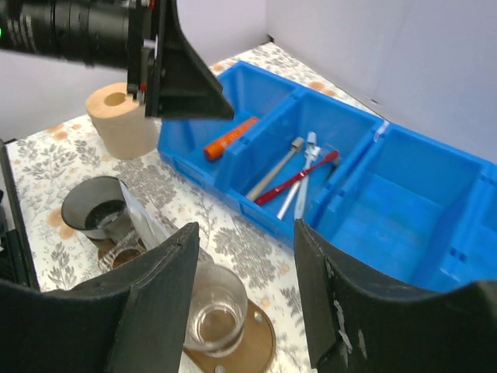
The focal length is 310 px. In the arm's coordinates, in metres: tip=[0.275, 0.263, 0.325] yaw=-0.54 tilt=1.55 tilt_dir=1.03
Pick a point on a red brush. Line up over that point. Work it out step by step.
Red brush: at (331, 155)
Going straight down, the gripper lands at: (257, 351)
Gap right in the image ≈ 0.137 m
Gap up in the image ≈ 0.312 m
Image right, in the arm's axes = (cos(yaw), sin(yaw)) = (cos(-0.54), sin(-0.54)) = (0.858, -0.514)
Image up, in the arm's axes = (-sin(yaw), cos(yaw)) = (0.514, 0.858)
Move = gap right * image right + gap up * image up = 0.137 * (0.858, -0.514) + 0.312 * (0.514, 0.858) = (0.278, 0.197) m
Goal = tip + move = (0.275, 0.263) + (0.278, 0.197) = (0.553, 0.460) m
Distance to move = sqrt(0.278^2 + 0.197^2) = 0.341 m
Already lined up (within 0.02 m)? 0.341 >= 0.02, so no
